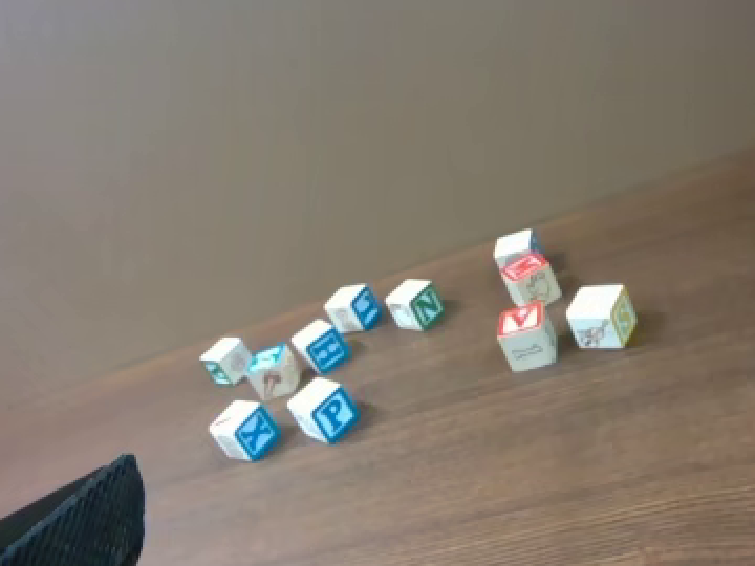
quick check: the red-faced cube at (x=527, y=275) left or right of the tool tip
right
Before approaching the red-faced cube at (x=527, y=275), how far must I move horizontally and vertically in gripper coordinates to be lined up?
1.5 inches right / 5.8 inches down
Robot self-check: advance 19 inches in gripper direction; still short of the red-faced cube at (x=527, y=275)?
no
